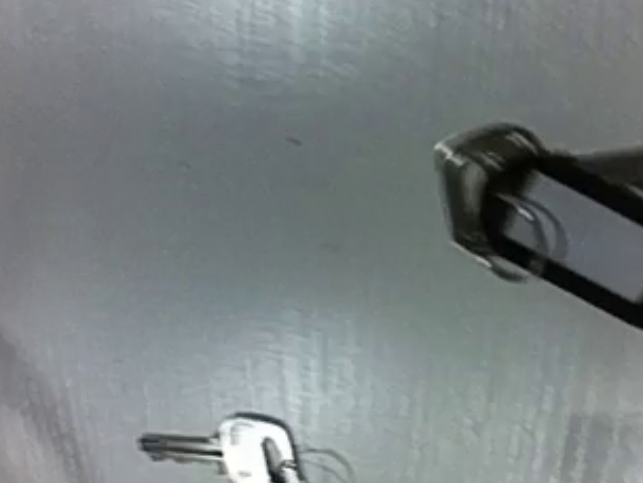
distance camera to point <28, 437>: 22.9 cm.
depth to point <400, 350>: 15.2 cm.
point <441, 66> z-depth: 13.2 cm.
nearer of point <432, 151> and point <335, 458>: Point <432, 151>.
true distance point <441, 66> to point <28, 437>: 18.6 cm.
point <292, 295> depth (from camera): 16.2 cm.
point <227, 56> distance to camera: 15.4 cm.
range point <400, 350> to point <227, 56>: 7.4 cm.
